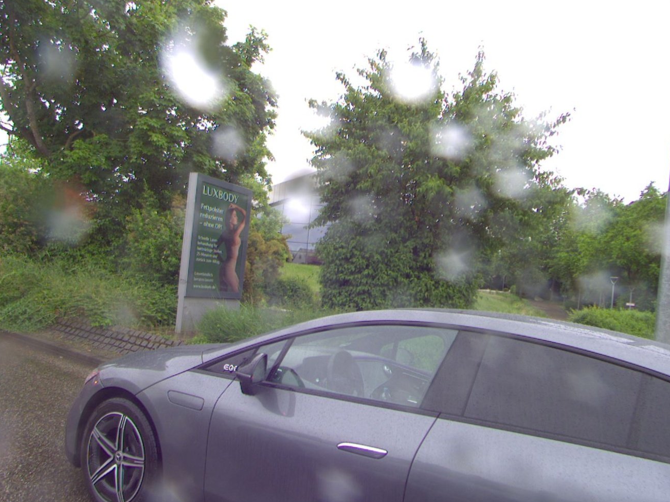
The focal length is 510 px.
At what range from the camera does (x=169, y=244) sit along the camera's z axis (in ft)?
31.8

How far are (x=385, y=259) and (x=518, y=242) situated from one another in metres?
1.95

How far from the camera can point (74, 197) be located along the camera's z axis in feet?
36.1

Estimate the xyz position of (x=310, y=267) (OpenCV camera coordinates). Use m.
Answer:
(-2.43, 1.64, 50.99)

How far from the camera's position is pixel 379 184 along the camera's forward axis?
6784mm

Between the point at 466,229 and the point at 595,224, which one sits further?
the point at 595,224

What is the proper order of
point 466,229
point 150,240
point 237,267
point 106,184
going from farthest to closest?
point 106,184 > point 150,240 > point 237,267 > point 466,229

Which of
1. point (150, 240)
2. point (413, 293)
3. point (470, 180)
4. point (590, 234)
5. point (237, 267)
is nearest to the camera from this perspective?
point (413, 293)

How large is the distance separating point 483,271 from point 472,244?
0.51 meters

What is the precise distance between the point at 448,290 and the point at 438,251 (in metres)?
0.93

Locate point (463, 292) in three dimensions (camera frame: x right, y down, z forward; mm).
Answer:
(1974, 620, 7863)

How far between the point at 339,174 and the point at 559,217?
3.38 meters

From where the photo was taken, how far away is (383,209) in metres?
7.81

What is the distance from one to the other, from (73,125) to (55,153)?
3.62 ft

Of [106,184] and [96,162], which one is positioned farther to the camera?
[106,184]

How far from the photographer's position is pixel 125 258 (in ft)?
34.9

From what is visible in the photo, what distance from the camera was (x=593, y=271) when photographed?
4631cm

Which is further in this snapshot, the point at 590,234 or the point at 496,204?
the point at 590,234

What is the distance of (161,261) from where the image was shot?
965 cm

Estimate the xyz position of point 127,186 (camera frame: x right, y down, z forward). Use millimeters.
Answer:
(-4441, -1332, 10846)

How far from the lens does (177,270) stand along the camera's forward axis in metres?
9.60

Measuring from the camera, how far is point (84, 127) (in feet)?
38.6

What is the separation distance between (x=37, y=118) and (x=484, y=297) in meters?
10.8
